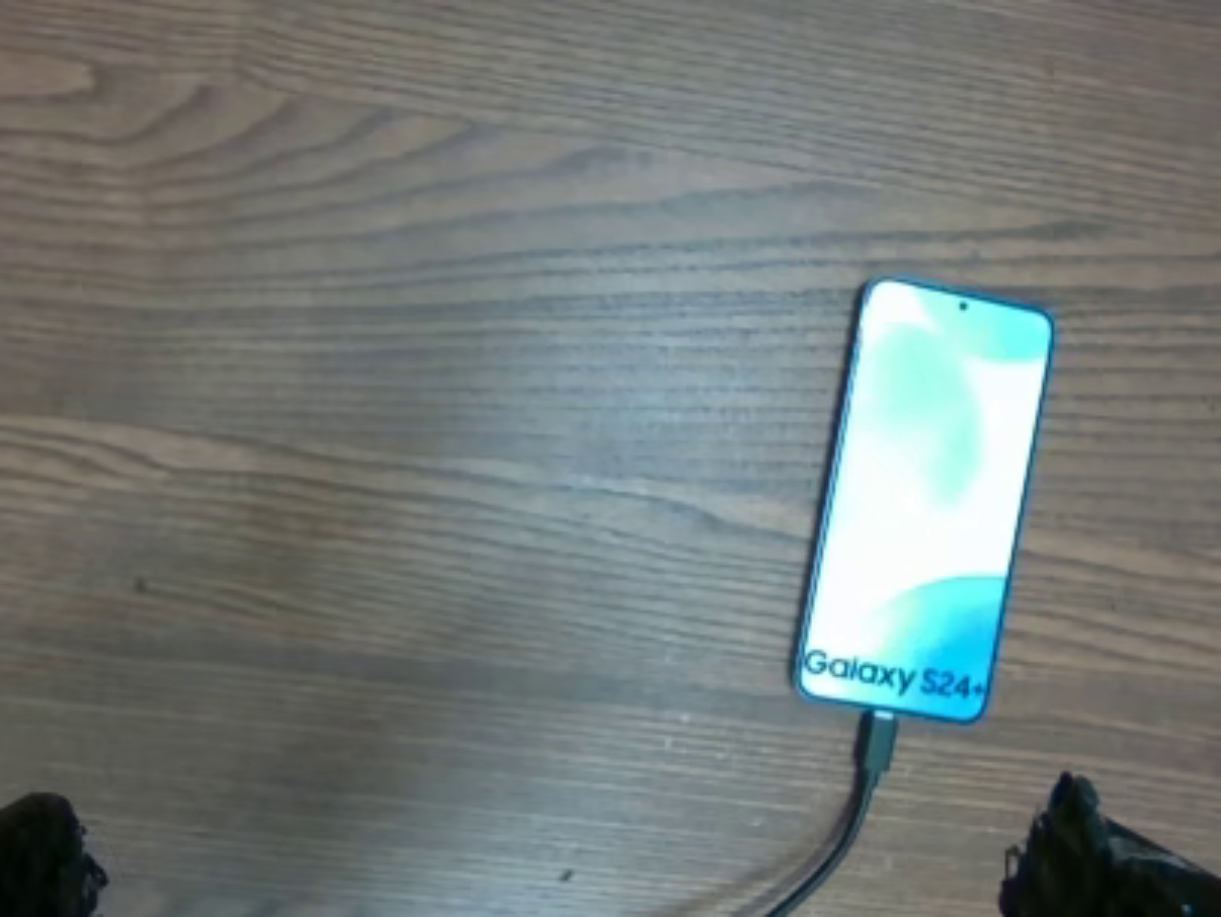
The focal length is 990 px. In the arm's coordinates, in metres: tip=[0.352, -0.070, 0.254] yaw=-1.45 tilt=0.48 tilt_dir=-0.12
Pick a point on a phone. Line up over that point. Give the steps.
Phone: at (949, 347)
Where the gripper would land: (477, 601)
Offset right in the picture ~ 0.171 m
Offset up in the picture ~ 0.095 m
Picture right, in the arm's axes = (cos(yaw), sin(yaw)) = (cos(-1.45), sin(-1.45)) = (0.121, -0.993)
Picture up, in the arm's axes = (-sin(yaw), cos(yaw)) = (0.993, 0.121)
Move = offset right * picture right + offset up * picture up = 0.171 * (0.121, -0.993) + 0.095 * (0.993, 0.121) = (0.115, -0.158) m
New position = tip + move = (0.352, -0.070) + (0.115, -0.158) = (0.467, -0.228) m
Distance to move = sqrt(0.115**2 + (-0.158)**2) = 0.195 m
Lined up before the move (within 0.02 m)? 0.195 >= 0.02, so no
